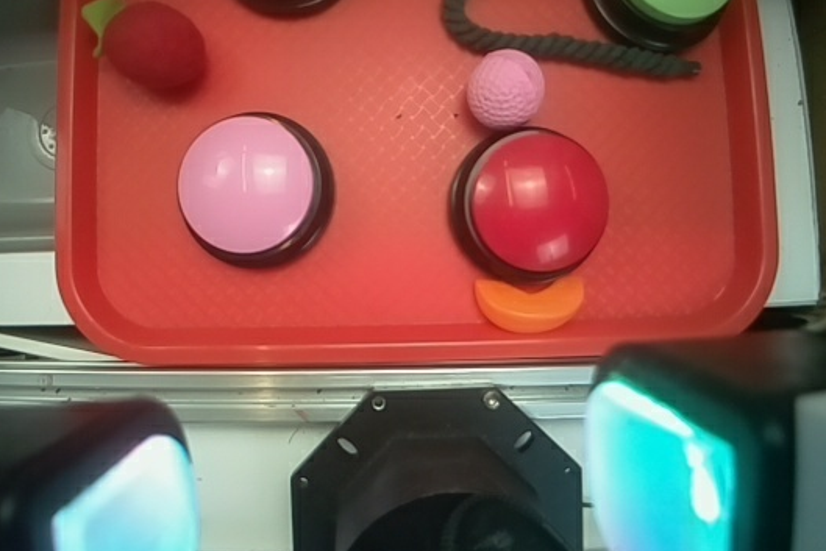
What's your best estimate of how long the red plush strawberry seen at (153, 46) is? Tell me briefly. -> close to 2.9 inches
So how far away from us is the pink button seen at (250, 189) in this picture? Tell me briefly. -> 10.2 inches from the camera.
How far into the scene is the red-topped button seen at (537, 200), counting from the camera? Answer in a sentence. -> I'd estimate 10.1 inches.
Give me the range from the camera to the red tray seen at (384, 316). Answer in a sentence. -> It's about 11.4 inches away.
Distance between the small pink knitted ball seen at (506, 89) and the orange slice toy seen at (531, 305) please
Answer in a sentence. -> It comes to 4.5 inches.
